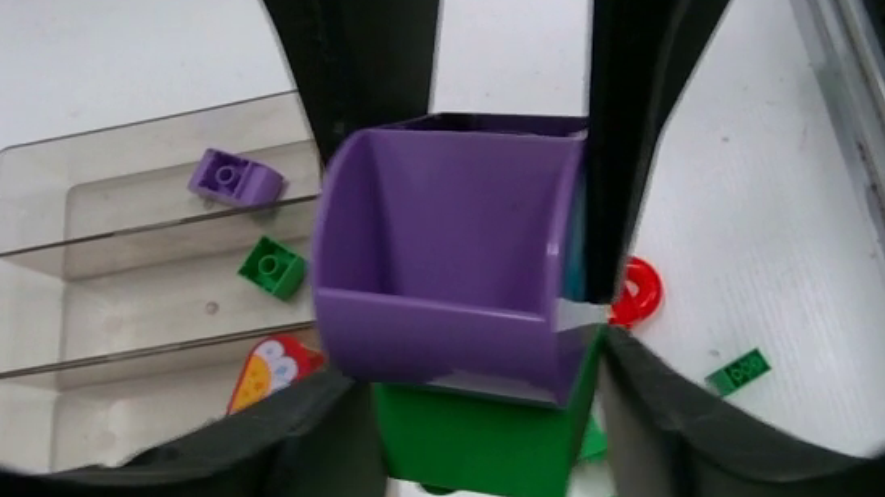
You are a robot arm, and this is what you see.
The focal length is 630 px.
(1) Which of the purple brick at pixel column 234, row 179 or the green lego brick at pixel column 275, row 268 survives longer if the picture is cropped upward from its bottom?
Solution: the purple brick
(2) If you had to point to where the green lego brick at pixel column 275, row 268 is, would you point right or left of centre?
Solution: left
